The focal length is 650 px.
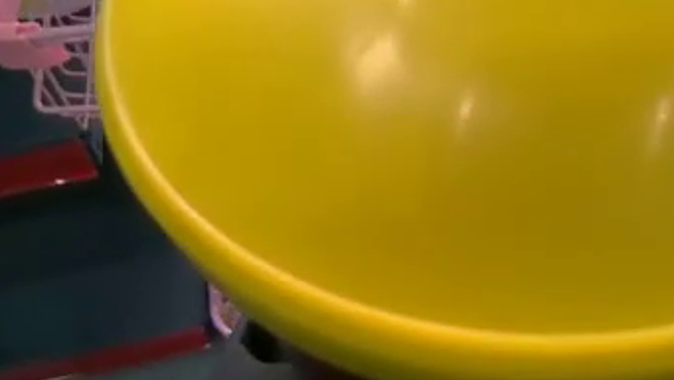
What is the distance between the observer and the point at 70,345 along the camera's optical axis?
3.168 feet

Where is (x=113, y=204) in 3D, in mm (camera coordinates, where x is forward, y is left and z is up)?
(1053, 341, -23)

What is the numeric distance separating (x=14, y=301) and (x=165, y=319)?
8.82 inches

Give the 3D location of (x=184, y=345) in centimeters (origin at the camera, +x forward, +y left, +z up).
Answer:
(99.8, 22.2, -23.0)

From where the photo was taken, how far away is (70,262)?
1019 millimetres

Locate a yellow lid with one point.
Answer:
(536, 95)

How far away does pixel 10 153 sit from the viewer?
65.2 centimetres

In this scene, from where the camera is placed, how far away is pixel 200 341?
99.4 centimetres

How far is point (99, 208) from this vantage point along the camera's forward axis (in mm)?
1052

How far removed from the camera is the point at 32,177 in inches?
26.44

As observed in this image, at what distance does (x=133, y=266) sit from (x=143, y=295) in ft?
0.163

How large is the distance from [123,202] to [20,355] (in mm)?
254

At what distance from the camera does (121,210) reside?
1.047 meters

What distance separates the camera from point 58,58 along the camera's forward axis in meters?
0.440

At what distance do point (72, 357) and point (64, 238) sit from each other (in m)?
0.181
